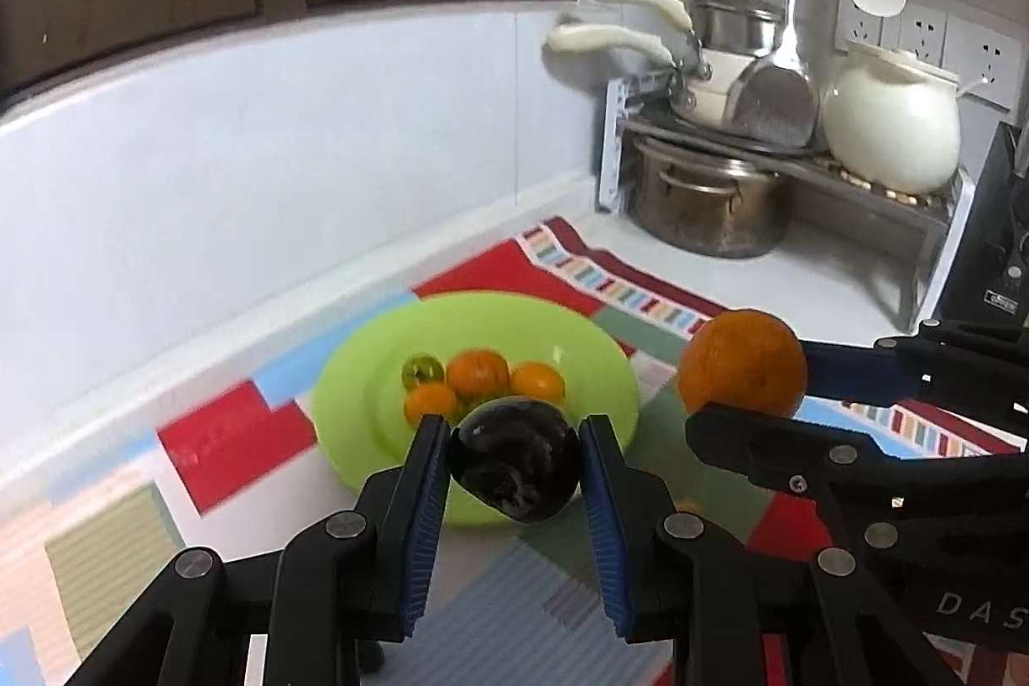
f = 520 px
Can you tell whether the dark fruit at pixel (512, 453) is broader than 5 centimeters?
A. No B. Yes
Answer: A
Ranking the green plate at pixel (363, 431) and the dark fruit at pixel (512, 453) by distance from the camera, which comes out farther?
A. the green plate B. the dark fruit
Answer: A
